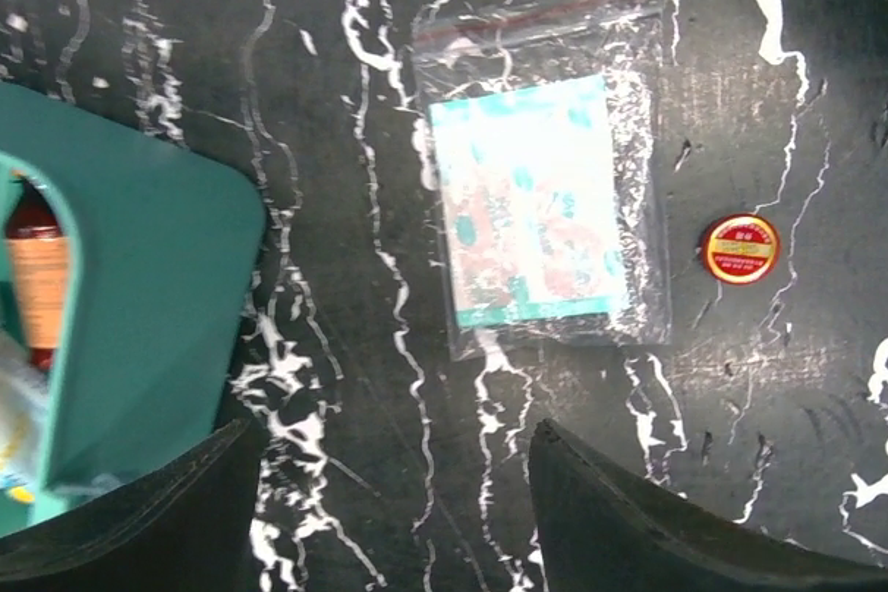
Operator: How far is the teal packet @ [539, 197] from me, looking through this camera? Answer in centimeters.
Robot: ~24 cm.
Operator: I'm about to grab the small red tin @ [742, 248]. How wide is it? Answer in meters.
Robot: ~0.03 m.
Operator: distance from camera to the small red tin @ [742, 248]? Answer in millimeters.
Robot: ~230 mm.
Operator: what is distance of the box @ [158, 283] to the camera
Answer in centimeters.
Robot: ~21 cm.
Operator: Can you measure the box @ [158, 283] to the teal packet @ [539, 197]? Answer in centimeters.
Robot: ~14 cm.
